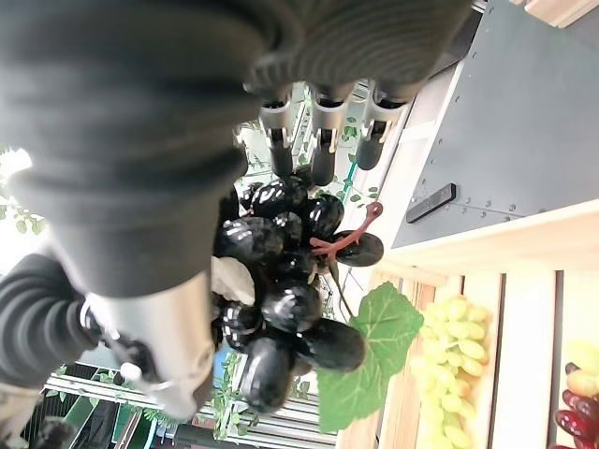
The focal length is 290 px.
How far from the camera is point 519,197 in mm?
394

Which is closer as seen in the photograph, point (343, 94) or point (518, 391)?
point (343, 94)

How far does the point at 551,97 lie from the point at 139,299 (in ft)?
1.840

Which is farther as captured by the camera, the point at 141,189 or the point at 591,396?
the point at 591,396

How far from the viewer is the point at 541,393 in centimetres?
28.1

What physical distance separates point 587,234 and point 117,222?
0.954 feet

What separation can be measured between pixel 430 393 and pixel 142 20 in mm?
431

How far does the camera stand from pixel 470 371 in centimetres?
33.8

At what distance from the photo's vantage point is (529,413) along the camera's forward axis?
0.285 m

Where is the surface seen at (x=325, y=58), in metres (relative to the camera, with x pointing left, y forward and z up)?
(-0.010, 0.073, 0.044)

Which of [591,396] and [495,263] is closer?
[591,396]

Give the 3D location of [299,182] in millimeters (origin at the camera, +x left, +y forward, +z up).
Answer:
(-8, 175, 34)

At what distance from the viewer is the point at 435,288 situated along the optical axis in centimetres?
45.4

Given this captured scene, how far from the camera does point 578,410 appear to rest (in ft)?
0.698

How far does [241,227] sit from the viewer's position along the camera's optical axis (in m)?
0.132

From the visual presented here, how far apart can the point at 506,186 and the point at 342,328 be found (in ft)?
1.436

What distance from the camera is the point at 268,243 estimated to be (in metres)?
0.130
